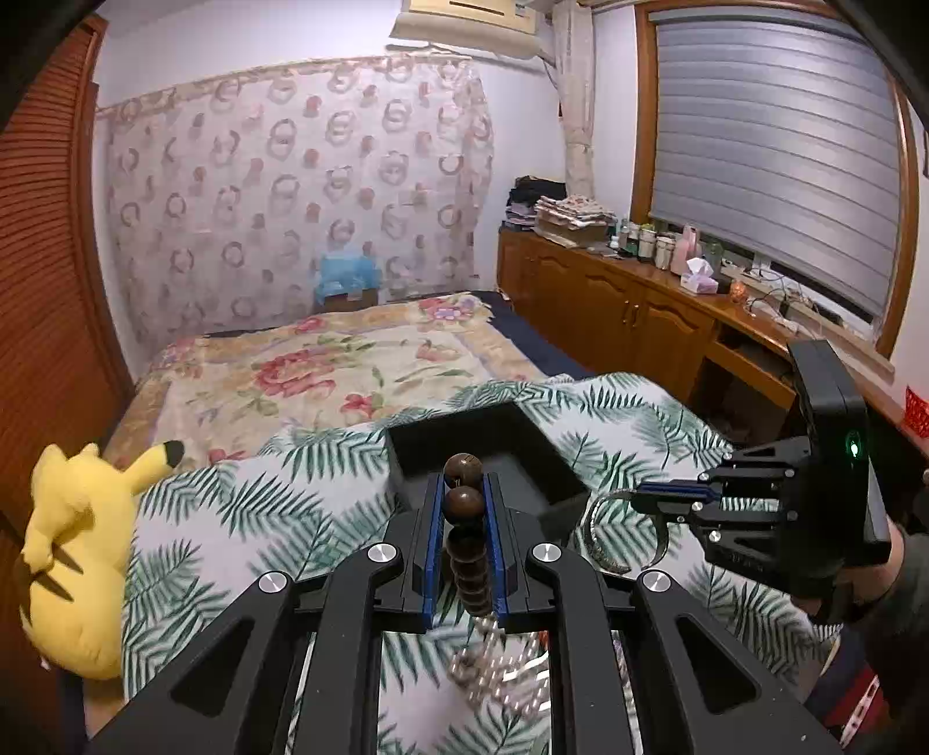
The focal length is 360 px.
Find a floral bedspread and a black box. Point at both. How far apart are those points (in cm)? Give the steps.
Floral bedspread: pixel (214, 394), depth ≈ 89.6 cm
Black box: pixel (537, 481), depth ≈ 31.8 cm
Gap across the image ≈ 83.0 cm
Depth gap = 89.6 - 31.8 = 57.8 cm
Distance = sqrt(gap across the image^2 + depth gap^2) = sqrt(83.0^2 + 57.8^2) = 101.1 cm
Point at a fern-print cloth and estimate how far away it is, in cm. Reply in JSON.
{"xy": [291, 509], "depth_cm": 28.6}
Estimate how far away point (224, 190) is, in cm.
133.0
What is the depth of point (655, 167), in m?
1.450
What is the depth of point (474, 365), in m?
1.088
